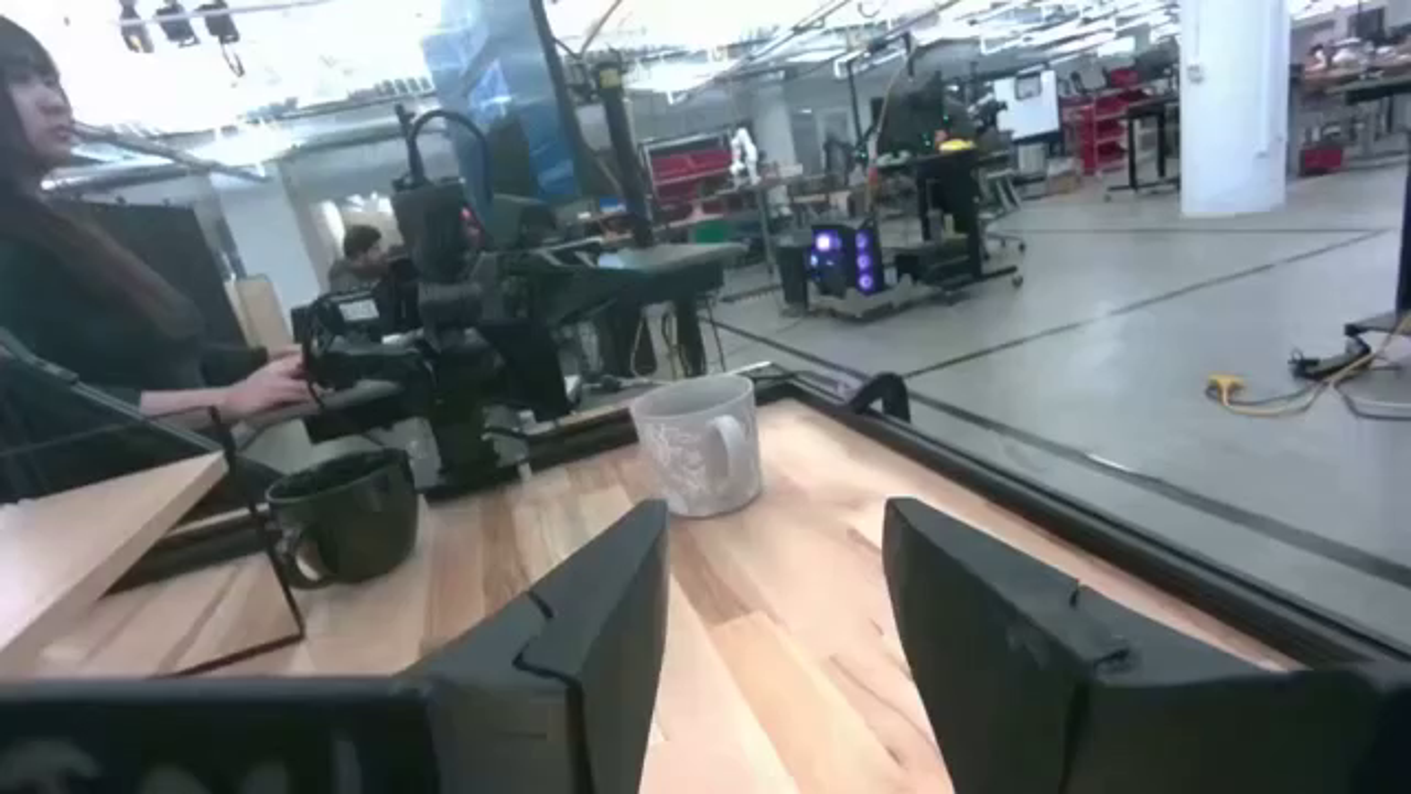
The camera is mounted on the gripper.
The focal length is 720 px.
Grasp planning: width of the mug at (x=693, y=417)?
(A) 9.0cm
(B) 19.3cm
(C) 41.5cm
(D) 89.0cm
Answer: A
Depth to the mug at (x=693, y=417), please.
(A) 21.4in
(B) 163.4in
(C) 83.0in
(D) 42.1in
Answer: A
